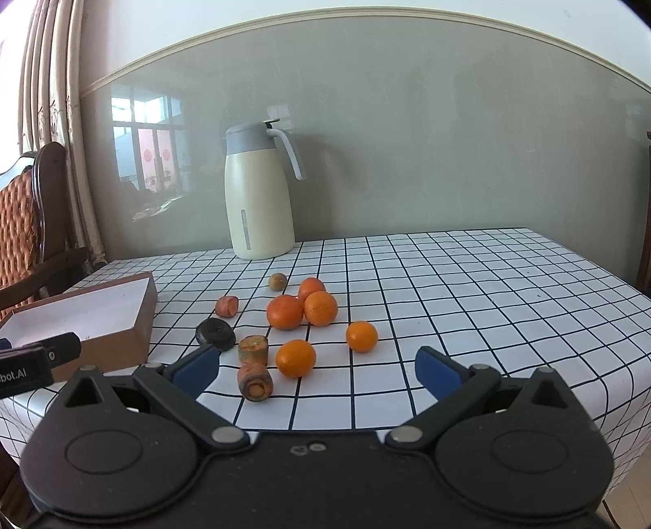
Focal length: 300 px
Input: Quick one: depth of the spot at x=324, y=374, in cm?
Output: 26.6
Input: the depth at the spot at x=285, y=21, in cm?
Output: 52.5
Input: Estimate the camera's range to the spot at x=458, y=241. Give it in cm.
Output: 57.6
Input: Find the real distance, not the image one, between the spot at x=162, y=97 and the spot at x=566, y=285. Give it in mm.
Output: 941
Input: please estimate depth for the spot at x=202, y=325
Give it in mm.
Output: 310
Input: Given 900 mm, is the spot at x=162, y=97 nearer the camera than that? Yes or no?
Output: Yes.
